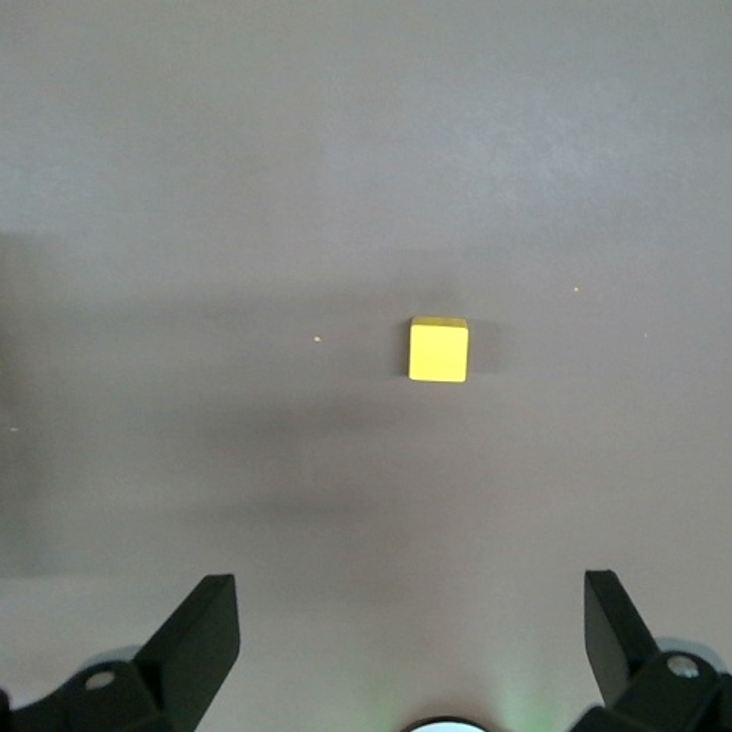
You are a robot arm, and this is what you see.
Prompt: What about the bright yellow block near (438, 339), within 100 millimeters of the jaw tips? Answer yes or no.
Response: no

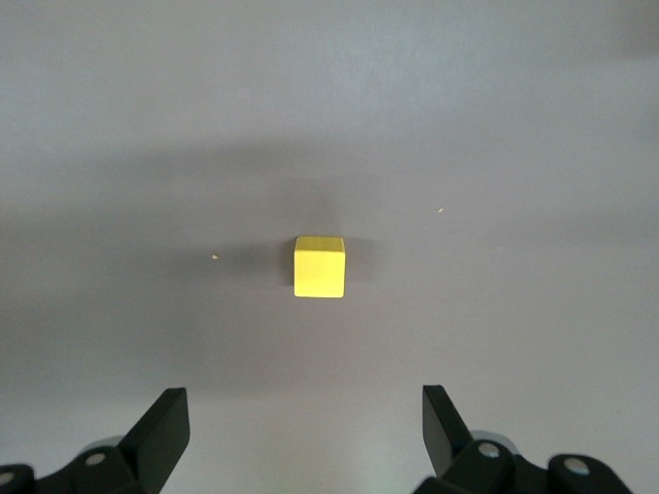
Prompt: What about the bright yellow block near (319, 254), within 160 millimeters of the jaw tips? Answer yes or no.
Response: no

